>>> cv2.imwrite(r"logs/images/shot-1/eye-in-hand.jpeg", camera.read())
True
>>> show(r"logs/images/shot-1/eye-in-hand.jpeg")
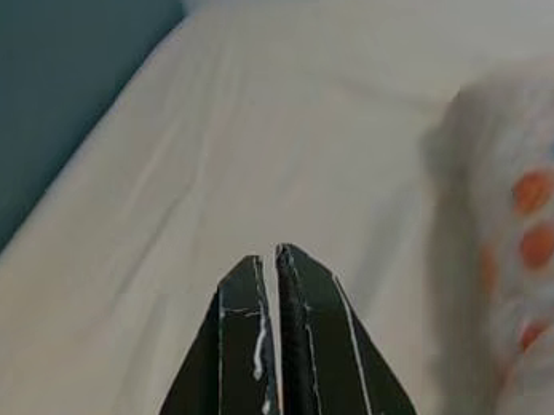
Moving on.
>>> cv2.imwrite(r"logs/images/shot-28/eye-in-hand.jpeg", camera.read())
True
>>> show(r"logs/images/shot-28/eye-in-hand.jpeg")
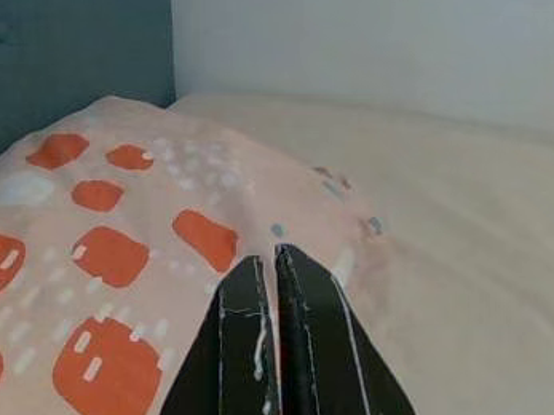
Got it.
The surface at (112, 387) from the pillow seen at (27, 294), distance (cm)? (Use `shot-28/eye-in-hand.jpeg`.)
8
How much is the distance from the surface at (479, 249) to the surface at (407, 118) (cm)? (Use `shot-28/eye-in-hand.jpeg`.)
31
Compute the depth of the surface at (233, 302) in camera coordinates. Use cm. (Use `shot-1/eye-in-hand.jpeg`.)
9
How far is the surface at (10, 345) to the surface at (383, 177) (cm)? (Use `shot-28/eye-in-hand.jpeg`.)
60
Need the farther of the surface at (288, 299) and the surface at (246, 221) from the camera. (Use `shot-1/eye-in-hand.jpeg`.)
surface at (246, 221)
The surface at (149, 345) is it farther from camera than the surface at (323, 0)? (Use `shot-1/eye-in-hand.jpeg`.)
no
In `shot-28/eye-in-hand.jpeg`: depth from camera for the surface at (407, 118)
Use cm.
102
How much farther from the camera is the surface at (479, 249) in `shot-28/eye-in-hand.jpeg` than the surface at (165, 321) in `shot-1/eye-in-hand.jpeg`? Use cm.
34
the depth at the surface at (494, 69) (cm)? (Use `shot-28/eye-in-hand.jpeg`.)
96
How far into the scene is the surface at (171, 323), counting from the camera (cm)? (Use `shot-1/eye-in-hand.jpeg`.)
44
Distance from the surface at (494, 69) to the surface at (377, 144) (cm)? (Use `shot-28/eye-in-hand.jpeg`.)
20
